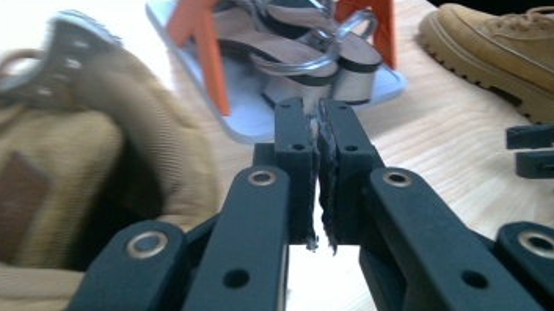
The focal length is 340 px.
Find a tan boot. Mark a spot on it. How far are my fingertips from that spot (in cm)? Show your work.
Where the fingertips would meet: pixel (303, 117), depth ≈ 10.8 cm
Tan boot: pixel (542, 55), depth ≈ 40.1 cm
Forward = object depth - fingertip depth = 40.1 - 10.8 = 29.3 cm
Right of the fingertips ≈ 29.7 cm
Down from the fingertips ≈ -8.6 cm
Distance = √(forward² + right² + down²) = √(29.3² + 29.7² + (-8.6)²) = 42.6 cm
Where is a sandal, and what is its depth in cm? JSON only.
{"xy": [294, 8], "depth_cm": 45.5}
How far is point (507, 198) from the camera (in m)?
0.34
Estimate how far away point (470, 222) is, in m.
0.30
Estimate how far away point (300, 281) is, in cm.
23.1
